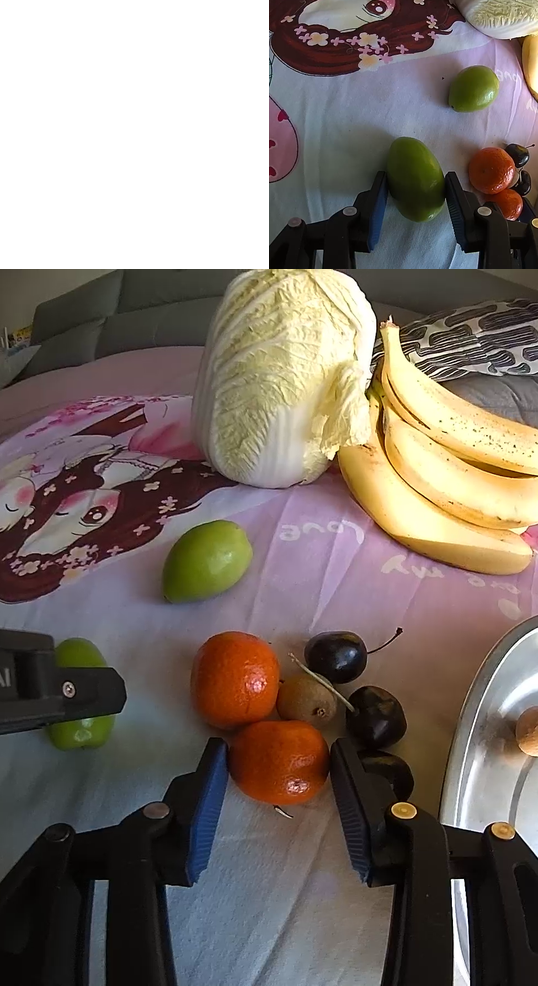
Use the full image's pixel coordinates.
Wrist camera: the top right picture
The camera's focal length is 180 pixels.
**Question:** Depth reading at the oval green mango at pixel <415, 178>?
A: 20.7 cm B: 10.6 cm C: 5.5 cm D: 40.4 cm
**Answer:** B

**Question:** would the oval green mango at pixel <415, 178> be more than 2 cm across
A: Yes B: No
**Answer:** A

